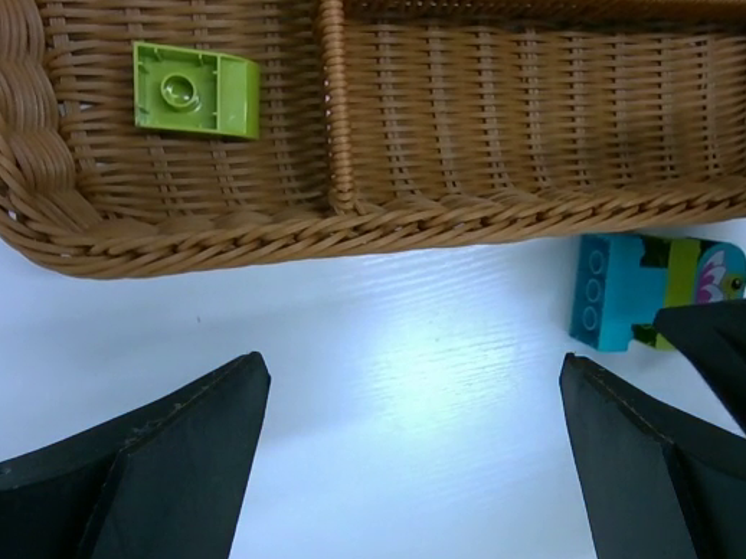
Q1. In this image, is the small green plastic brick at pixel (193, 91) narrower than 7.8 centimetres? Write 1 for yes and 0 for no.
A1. 1

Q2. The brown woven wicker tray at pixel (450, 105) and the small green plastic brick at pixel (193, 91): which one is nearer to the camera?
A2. small green plastic brick

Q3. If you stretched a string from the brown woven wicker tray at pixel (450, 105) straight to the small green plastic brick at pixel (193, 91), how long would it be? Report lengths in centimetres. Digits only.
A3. 11.9

